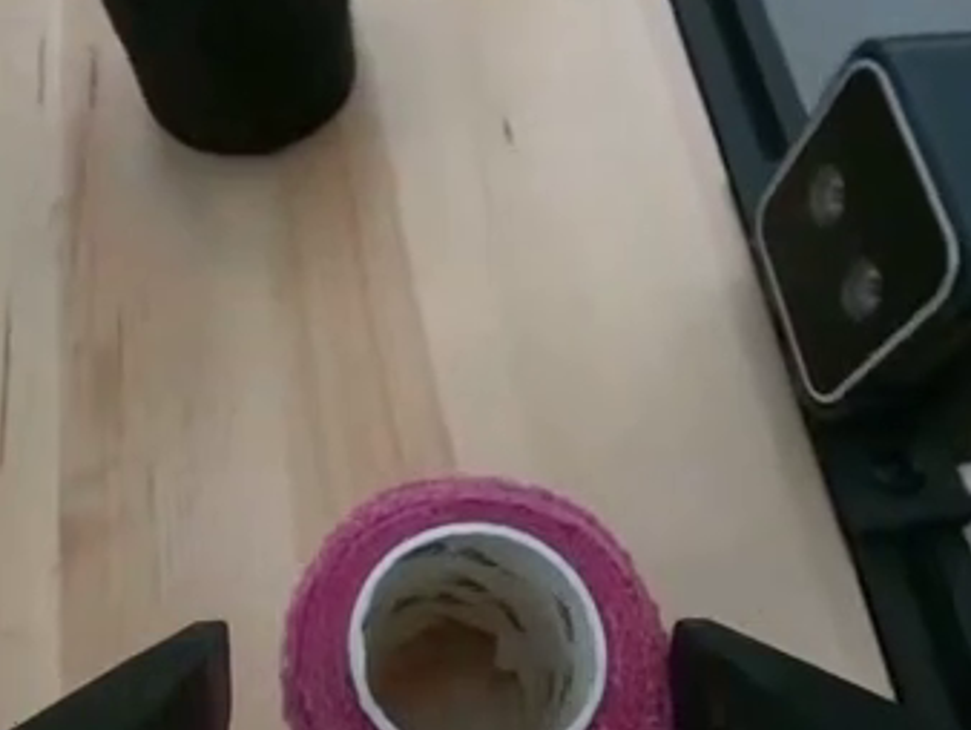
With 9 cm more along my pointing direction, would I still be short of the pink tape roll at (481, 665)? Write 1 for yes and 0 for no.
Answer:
0
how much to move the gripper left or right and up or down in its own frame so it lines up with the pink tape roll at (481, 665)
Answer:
right 0.9 cm, down 2.7 cm
